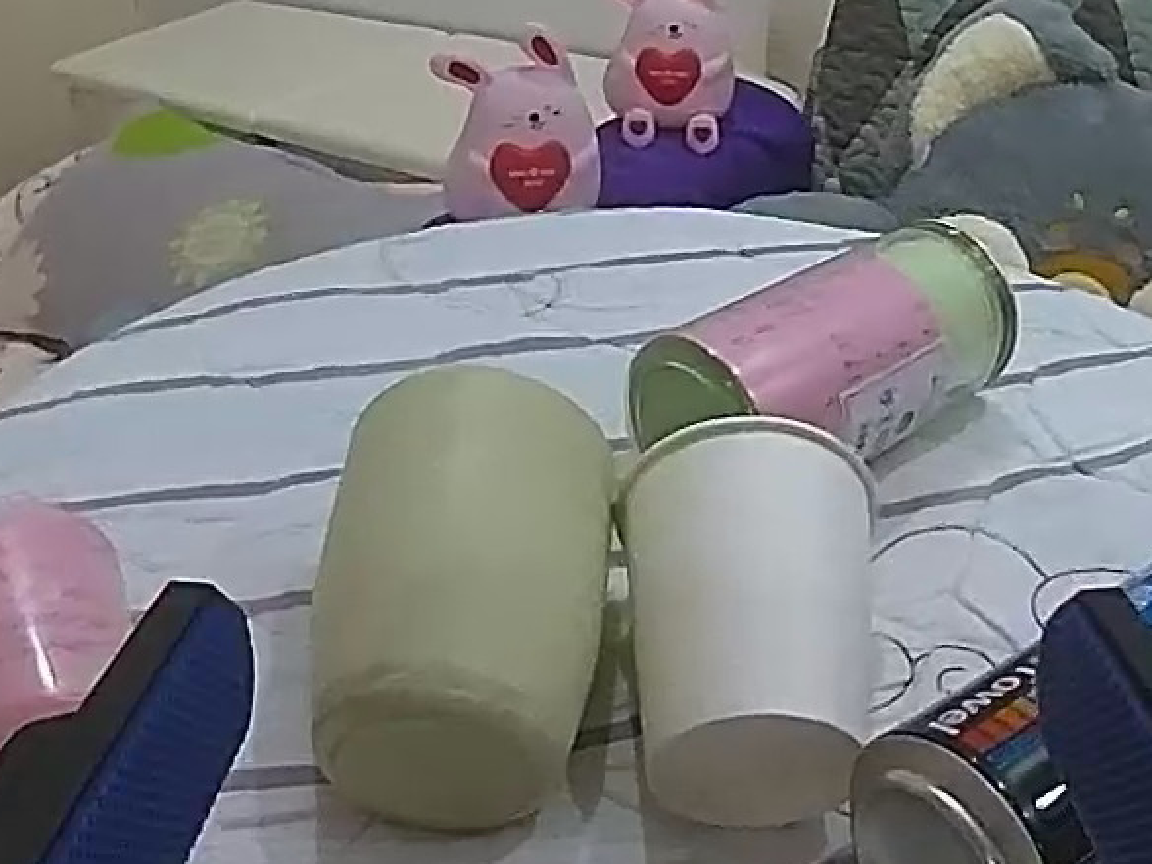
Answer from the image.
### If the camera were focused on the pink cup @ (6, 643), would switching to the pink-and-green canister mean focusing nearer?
no

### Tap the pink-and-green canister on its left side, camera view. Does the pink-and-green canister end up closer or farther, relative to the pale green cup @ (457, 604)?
farther

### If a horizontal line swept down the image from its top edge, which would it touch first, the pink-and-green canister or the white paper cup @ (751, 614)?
the pink-and-green canister

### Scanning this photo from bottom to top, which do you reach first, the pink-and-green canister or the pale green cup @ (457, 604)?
the pale green cup

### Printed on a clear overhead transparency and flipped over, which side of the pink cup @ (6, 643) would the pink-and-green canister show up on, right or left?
left

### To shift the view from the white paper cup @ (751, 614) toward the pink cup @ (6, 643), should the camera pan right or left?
left

